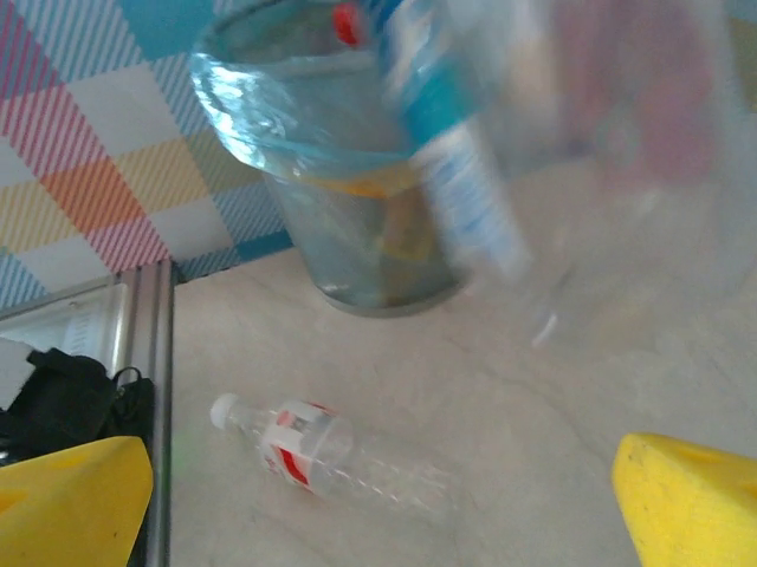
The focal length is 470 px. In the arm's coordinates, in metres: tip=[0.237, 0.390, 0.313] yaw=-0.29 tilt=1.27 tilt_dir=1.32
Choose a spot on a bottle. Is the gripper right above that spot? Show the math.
Bottle: at (309, 445)
Going straight down, the gripper lands: below the image
Error right in the image ≈ -0.084 m
Error up in the image ≈ 0.130 m
Image right, in the arm's axes = (cos(yaw), sin(yaw)) = (cos(-0.29), sin(-0.29)) = (0.958, -0.286)
Image up, in the arm's axes = (-sin(yaw), cos(yaw)) = (0.286, 0.958)
Move = error right * image right + error up * image up = -0.084 * (0.958, -0.286) + 0.130 * (0.286, 0.958) = (-0.043, 0.149) m
Goal = tip + move = (0.237, 0.390) + (-0.043, 0.149) = (0.194, 0.539) m
Distance to move = sqrt((-0.043)^2 + 0.149^2) = 0.155 m
Lined up (within 0.02 m)? 0.155 >= 0.02, so no
